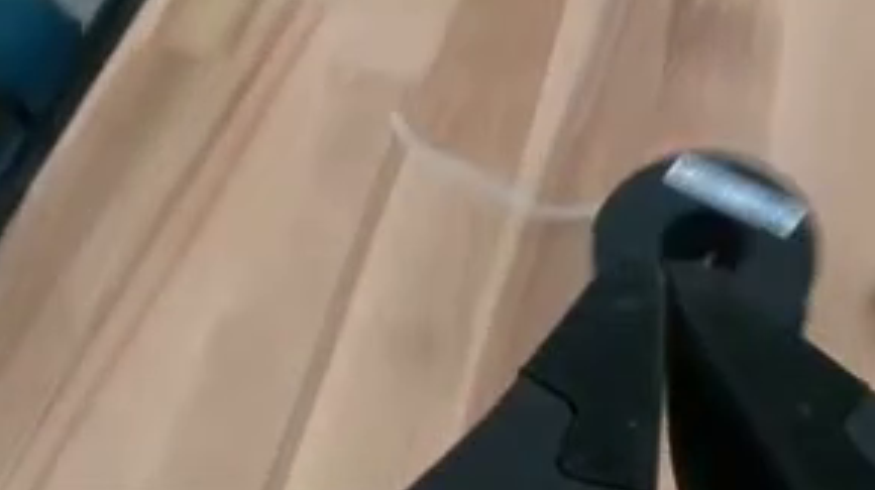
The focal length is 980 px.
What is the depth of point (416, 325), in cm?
32.1
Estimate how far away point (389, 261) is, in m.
0.337
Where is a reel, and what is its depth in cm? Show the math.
Location: (716, 204)
Opposite edges: (611, 195), (817, 259)
Apparent size = √((817 − 611)² + (259 − 195)²) = 216 px
Real size ≈ 6.4 cm
Depth = focal length × real size ÷ apparent size = 980 × 6.4 ÷ 216 = 29.0 cm
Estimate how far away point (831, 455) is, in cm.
6.3
